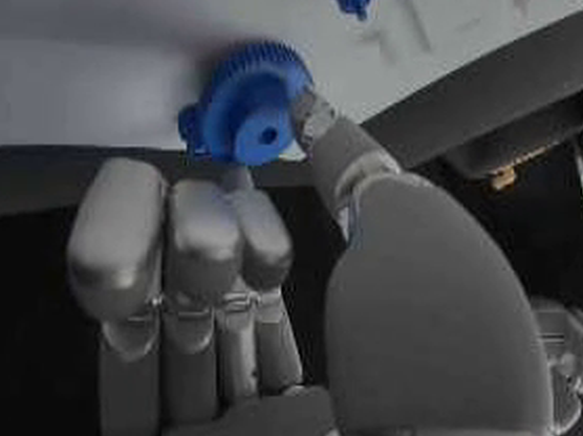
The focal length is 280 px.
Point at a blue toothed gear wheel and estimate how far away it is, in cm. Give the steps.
Location: (240, 114)
Endpoints: (212, 156), (294, 53)
Apparent size = √((294 - 212)² + (156 - 53)²) = 132 px
Physical size ≈ 5.7 cm
Distance from the camera = focal length · physical size / apparent size = 280 · 5.7 / 132 = 12.1 cm
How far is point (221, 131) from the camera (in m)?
0.130
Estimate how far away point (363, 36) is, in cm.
13.5
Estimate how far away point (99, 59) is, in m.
0.087
